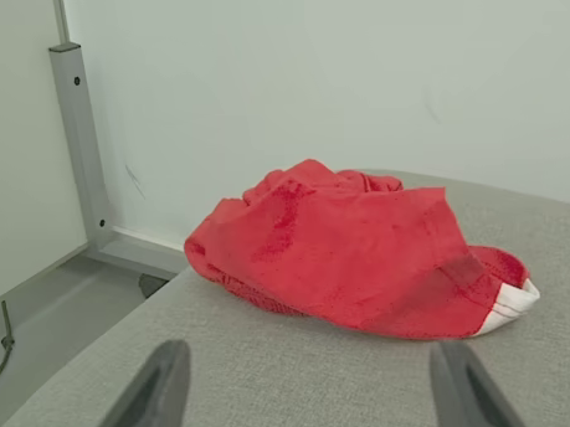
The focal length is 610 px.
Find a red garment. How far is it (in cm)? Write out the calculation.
Pixel: (354, 250)
Endpoints: (207, 216), (539, 290)
Apparent size = sqrt((539 - 207)^2 + (290 - 216)^2) = 340 px
Real size: about 19.6 cm
Depth = focal length * real size / apparent size = 610 * 19.6 / 340 = 35.2 cm
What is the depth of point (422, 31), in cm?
65.7
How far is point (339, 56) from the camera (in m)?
0.71
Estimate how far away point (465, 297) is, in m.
0.33
